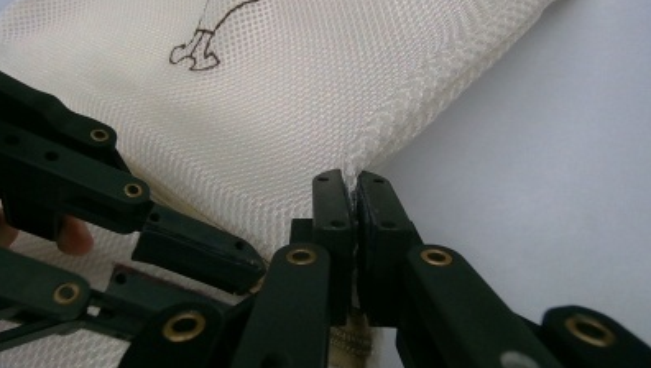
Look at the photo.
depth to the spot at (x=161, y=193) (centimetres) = 17
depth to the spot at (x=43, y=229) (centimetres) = 14
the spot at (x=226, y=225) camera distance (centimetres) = 14
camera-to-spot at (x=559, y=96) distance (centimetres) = 17
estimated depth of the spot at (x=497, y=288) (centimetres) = 13
